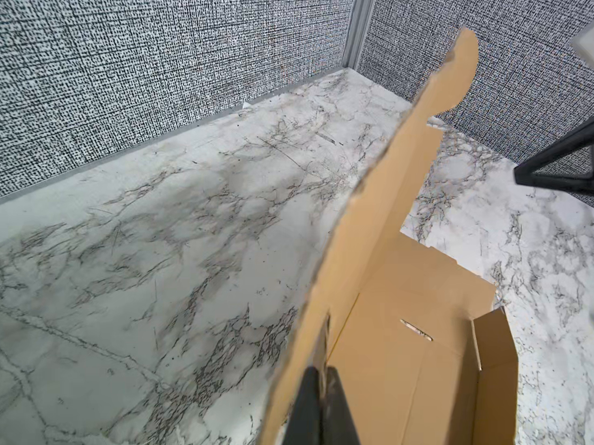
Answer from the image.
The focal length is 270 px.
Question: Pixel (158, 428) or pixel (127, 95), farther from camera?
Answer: pixel (127, 95)

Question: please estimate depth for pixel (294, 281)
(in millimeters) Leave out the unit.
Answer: 316

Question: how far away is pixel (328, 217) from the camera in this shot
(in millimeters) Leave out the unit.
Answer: 384

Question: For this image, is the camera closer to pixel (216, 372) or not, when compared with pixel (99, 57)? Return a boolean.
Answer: true

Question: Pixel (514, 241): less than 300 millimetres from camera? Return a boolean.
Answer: false

